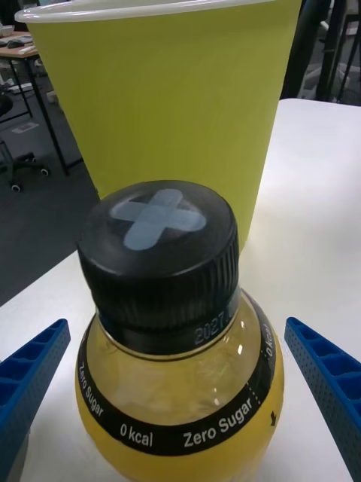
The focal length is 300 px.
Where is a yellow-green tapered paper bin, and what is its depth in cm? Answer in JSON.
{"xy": [207, 93], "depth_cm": 17.7}
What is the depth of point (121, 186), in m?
0.239
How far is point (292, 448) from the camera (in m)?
0.196
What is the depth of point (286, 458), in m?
0.192
